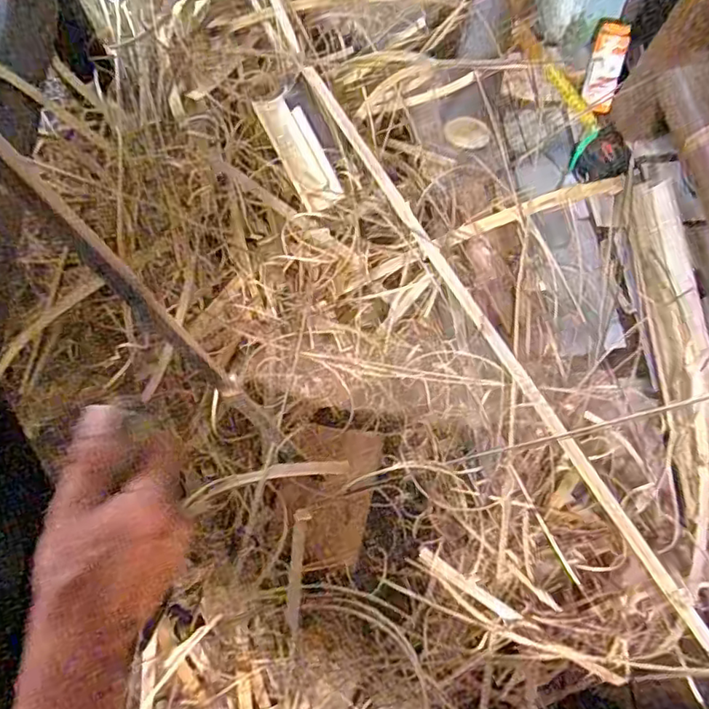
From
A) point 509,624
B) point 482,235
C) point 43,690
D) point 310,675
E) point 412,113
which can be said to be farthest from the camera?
point 412,113

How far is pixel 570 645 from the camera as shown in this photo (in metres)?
0.603

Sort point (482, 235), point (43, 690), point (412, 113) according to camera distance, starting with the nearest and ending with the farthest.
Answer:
point (43, 690) → point (482, 235) → point (412, 113)

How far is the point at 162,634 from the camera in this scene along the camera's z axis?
67.5 centimetres

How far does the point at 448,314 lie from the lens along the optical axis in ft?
2.588

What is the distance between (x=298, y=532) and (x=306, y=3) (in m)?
0.730

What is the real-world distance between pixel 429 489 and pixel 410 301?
25.3 cm

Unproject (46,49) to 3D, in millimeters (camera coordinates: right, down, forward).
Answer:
(-403, -400, 753)

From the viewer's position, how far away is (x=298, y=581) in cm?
65.0

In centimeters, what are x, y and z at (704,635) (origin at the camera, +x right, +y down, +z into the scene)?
(36.2, 29.1, 59.3)

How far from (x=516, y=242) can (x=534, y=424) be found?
0.237 metres

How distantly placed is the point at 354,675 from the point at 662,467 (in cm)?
43.0

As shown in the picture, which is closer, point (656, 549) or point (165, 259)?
point (656, 549)

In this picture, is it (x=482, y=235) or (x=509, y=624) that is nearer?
(x=509, y=624)

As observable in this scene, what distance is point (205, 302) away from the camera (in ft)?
2.533

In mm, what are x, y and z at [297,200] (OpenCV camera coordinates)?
(-78, -209, 778)

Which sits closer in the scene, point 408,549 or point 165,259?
point 408,549

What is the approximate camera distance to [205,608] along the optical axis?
2.248 feet

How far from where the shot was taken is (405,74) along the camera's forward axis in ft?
2.591

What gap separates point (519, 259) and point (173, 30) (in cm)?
56.3

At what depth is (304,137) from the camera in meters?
0.768

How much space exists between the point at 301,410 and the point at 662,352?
472 mm

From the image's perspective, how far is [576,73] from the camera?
0.847 m
